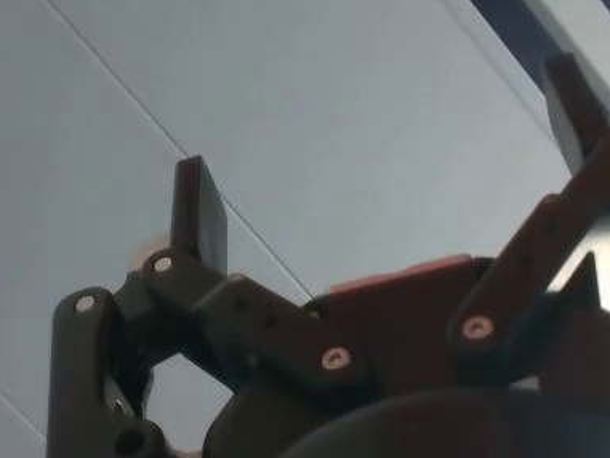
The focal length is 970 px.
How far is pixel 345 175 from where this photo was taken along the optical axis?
134.3 cm

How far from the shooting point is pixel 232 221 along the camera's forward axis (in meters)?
1.34

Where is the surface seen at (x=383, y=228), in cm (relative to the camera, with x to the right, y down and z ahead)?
(10.9, -0.1, 136.6)

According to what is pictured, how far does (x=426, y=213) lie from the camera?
1369 mm

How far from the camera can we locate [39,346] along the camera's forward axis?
53.11 inches

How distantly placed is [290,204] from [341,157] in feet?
0.31

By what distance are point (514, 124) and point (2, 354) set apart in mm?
778

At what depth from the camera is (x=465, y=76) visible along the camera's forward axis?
4.371 feet

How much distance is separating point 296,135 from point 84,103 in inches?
11.31

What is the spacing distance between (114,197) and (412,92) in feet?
1.40

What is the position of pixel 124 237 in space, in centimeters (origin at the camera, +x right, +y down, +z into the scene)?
(-24.9, 1.2, 132.9)

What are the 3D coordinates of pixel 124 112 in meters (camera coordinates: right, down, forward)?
(-0.241, -0.155, 1.292)

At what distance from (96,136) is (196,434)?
454mm

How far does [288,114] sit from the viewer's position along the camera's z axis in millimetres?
1316

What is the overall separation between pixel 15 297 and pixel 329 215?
1.474 ft

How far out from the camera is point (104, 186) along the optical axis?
1.31 metres

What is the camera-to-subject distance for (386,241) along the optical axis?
137.1cm

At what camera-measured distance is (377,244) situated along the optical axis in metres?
1.37
